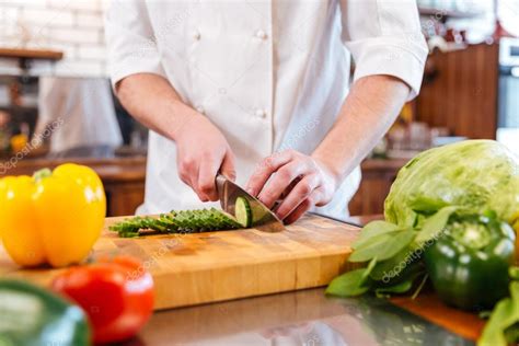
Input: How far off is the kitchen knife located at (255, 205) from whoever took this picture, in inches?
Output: About 44.8 in.
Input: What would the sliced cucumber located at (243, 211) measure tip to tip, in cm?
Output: About 3.9 cm.
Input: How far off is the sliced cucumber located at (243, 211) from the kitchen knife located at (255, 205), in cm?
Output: About 2.6 cm.
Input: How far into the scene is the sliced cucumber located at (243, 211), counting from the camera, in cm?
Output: About 115.7 cm.
